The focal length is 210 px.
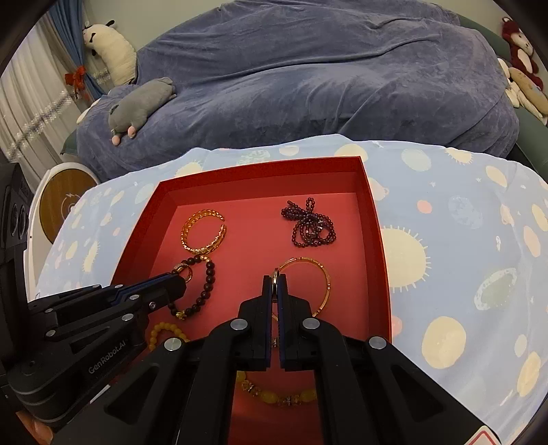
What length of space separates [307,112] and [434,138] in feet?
1.537

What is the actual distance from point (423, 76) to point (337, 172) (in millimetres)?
785

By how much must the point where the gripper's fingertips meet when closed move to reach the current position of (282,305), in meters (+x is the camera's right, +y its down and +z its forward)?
(0.002, -0.002, -0.035)

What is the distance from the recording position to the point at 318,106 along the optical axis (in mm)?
588

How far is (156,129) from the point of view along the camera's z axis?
2.408ft

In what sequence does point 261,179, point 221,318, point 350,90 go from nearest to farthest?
point 221,318, point 261,179, point 350,90

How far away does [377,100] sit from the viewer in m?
0.534

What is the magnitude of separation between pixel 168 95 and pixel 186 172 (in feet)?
3.175

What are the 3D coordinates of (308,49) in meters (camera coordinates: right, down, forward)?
(0.153, -0.840, 0.713)

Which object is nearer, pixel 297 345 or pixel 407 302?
pixel 297 345

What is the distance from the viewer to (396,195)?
20.8 cm

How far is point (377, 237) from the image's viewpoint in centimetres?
13.6

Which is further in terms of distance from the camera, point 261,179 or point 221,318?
point 261,179

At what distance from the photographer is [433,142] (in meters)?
0.558

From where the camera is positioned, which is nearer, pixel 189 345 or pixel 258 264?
pixel 189 345

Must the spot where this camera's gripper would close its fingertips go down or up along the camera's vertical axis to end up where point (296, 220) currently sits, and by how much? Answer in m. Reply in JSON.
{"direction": "up", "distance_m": 0.047}

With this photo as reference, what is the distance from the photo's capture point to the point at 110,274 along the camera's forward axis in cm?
23.7

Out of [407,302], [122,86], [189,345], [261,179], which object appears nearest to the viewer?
[189,345]

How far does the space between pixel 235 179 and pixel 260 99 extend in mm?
548

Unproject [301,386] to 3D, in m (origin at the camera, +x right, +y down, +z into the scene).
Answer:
(0.020, 0.117, 0.126)

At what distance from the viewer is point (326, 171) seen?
203 millimetres

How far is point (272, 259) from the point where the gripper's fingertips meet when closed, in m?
0.069

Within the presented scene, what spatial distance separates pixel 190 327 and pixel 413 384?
18.4 cm

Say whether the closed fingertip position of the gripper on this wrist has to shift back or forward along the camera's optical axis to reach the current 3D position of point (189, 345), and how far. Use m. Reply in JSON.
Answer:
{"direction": "back", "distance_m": 0.060}

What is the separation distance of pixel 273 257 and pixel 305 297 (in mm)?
50

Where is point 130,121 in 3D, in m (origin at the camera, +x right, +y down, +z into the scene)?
(-0.682, -0.516, 0.732)

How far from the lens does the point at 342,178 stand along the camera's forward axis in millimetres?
207
